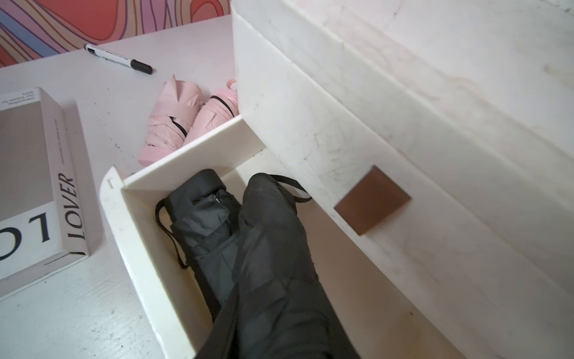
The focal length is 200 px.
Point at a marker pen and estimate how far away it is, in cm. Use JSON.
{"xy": [94, 50], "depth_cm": 40.4}
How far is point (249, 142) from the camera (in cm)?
20.2
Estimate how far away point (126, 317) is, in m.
0.231
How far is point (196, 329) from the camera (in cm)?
13.0
